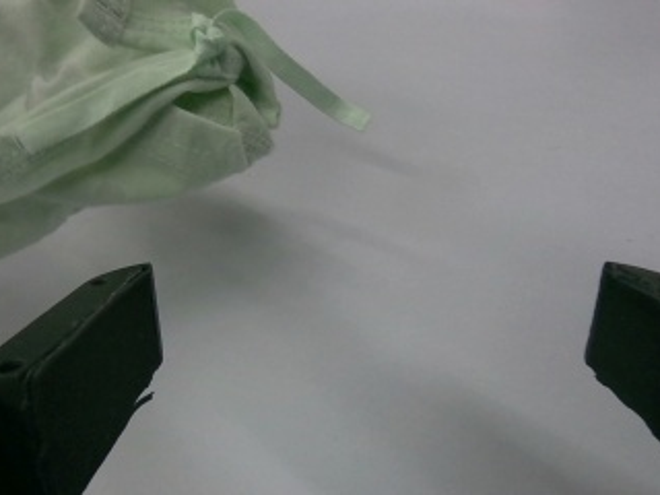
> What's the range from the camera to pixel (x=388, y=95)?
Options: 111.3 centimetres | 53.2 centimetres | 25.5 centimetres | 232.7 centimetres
25.5 centimetres
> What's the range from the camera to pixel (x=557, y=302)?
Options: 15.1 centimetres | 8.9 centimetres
15.1 centimetres
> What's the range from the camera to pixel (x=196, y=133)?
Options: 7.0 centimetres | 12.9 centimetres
12.9 centimetres
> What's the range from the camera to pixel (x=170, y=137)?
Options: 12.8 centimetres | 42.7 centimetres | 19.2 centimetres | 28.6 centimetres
12.8 centimetres
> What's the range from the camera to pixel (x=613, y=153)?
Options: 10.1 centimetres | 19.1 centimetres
19.1 centimetres
